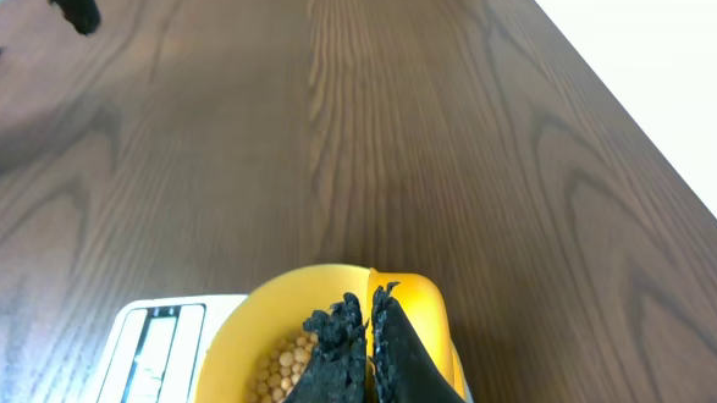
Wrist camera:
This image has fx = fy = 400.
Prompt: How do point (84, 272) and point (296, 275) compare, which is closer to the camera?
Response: point (296, 275)

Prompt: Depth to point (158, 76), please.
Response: 453mm

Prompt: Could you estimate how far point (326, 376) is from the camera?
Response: 67mm

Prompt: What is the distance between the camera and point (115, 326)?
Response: 256mm

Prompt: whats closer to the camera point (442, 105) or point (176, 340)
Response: point (176, 340)

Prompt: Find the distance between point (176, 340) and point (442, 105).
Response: 338mm

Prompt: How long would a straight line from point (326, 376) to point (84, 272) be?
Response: 306mm

